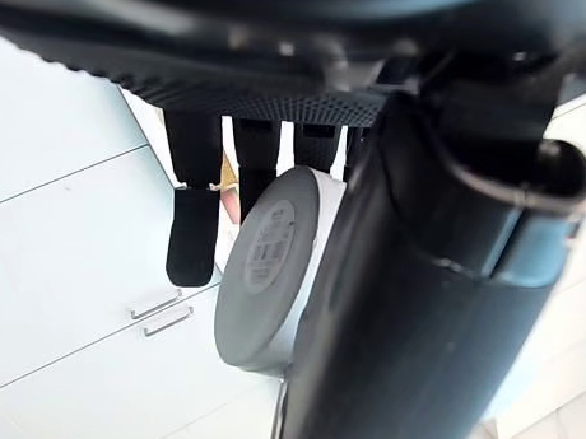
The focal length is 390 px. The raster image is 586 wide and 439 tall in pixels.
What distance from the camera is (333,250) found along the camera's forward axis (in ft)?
0.209

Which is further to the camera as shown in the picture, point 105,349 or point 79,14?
point 105,349

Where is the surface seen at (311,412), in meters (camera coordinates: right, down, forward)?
(0.003, 0.032, 0.064)

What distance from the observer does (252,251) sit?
0.129 m

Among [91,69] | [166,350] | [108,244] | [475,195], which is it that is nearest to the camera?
[475,195]

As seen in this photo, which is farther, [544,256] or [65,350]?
[65,350]

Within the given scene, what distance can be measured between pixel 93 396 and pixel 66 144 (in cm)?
66.6

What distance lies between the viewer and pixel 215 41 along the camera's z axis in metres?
0.049

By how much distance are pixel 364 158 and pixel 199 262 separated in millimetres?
118

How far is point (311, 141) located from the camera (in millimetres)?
145

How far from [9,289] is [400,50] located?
3.651ft

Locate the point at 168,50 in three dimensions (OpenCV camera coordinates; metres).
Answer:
(-0.016, -0.022, 0.052)

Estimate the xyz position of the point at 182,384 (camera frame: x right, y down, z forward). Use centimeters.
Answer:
(-30.9, 46.7, 113.6)

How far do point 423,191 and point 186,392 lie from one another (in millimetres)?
1250

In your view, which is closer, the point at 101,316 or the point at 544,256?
the point at 544,256

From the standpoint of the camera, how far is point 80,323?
100.0 cm

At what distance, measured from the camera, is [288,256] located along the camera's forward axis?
0.112 m

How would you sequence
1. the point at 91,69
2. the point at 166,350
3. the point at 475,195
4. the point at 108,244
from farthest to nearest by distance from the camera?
the point at 166,350 → the point at 108,244 → the point at 91,69 → the point at 475,195

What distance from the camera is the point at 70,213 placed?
907 mm

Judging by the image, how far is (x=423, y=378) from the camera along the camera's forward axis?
5.3cm

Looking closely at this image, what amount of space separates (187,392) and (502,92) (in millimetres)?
1259

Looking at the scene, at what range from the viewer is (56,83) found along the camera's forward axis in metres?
0.811
